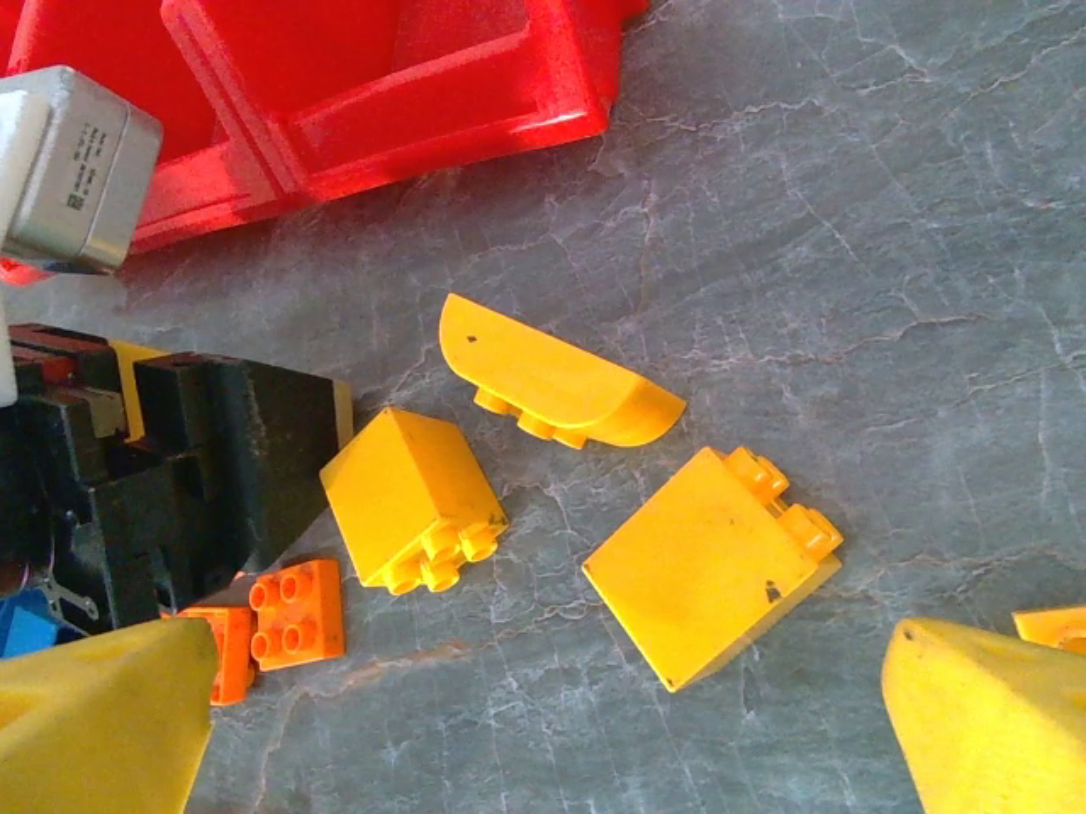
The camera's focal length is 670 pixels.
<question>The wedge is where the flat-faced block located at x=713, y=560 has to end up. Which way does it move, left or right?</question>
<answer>left</answer>
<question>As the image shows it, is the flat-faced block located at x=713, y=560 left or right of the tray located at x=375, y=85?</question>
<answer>right</answer>
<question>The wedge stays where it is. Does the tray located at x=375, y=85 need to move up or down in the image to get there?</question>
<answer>down</answer>
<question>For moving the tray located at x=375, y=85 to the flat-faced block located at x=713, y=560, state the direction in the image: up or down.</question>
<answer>down</answer>
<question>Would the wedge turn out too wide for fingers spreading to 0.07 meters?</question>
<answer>Nope.</answer>
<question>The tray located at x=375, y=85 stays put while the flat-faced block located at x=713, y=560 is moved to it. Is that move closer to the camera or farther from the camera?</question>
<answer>farther</answer>
